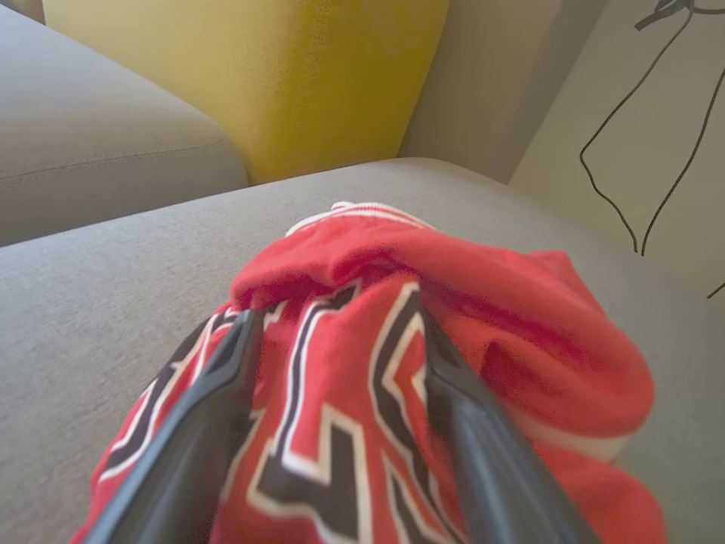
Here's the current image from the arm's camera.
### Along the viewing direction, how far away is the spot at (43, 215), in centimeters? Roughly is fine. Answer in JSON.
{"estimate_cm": 33}

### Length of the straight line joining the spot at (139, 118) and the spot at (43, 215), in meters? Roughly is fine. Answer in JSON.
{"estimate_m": 0.18}

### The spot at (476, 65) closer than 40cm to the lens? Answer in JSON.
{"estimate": false}

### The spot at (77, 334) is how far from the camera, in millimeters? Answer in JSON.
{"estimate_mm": 147}

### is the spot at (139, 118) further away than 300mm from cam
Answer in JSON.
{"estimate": true}

